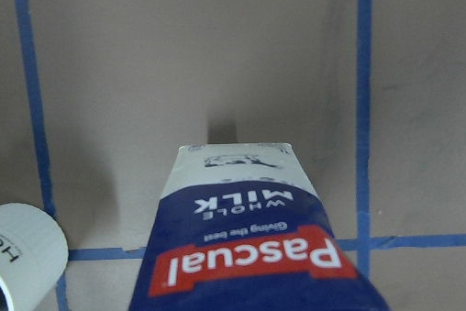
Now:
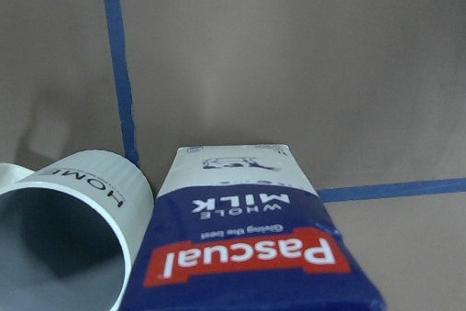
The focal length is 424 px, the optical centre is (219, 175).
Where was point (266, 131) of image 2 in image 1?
hidden
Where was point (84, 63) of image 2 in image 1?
[10, 130]
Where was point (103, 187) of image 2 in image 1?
[0, 244]
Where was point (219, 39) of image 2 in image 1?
[123, 115]
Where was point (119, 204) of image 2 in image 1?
[13, 258]
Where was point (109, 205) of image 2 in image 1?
[0, 261]
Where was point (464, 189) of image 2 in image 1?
hidden
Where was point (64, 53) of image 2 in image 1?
out of view
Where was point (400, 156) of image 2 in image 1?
hidden
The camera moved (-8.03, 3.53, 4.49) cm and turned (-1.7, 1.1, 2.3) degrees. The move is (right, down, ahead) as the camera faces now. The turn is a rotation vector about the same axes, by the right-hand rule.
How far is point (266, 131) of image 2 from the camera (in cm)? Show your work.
Match in image 1: hidden, so can't triangulate
Depth by eye ~ 28.6 cm
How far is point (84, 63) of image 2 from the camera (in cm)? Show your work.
Match in image 1: (10, 130)
Lens distortion: small
Corrected for the turn = (10, 130) rotated by (1.7, -1.1, -2.3) degrees = (-3, 125)
Parallax in x = -3 - 84 = -87 px
Pixels from centre = -3 - 219 = -222 px
Depth = (focal length * move right - pixels from centre * move ahead) / parallax = (424 * (-8.03) - (-222) * 4.49) / (-87) = (-3404.72 - (-996.78)) / (-87) = -2407.94 / (-87) = 27.7 cm
